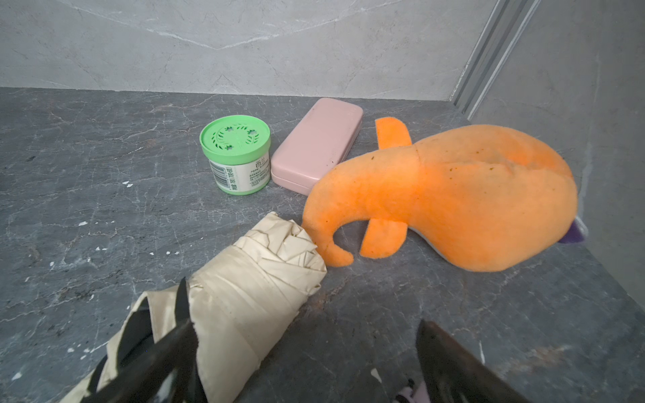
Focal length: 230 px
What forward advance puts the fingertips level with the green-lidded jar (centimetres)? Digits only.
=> 15.7
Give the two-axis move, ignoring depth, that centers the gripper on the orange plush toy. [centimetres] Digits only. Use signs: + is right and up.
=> (11.6, 2.7)
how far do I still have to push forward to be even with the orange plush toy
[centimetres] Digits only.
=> 8.3
